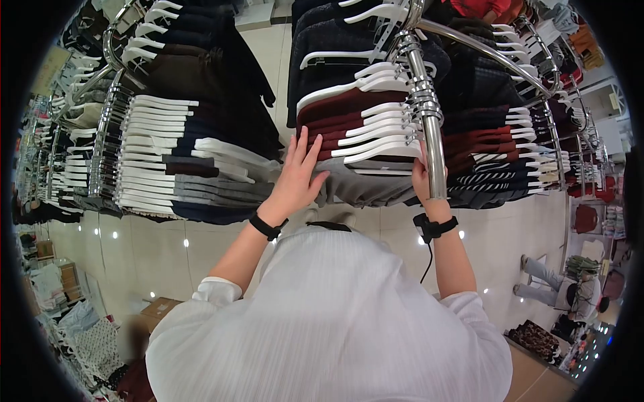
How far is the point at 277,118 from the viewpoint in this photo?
149.4 centimetres

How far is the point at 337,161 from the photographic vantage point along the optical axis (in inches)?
15.86

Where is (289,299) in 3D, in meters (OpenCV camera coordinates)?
(-0.042, 0.114, 0.213)

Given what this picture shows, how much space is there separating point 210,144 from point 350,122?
0.339m

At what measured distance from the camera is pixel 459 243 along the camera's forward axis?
0.372 meters

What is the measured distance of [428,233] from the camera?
1.420ft

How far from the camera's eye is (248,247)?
0.364 m

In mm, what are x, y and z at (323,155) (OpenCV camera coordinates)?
(-5, -88, 405)

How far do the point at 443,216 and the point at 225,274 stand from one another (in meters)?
0.463

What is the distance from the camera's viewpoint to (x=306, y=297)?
0.720 ft

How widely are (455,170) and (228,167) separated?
0.715m

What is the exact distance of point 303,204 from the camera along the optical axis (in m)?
0.409

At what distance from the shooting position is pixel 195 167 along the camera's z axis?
42.5 cm

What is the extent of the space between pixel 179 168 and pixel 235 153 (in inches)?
7.33

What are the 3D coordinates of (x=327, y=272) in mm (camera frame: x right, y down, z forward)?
(2, 104, 282)

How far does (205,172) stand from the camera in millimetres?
454

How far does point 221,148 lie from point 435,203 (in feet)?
1.728
